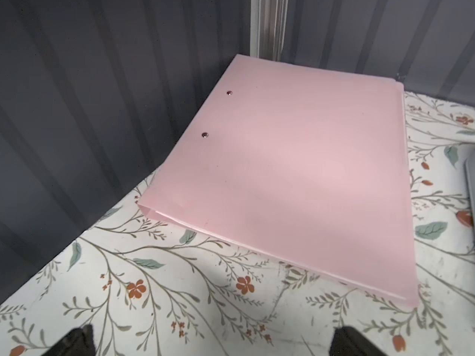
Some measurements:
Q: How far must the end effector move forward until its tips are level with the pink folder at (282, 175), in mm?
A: 178
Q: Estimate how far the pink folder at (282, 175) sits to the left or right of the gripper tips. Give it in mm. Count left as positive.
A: -76
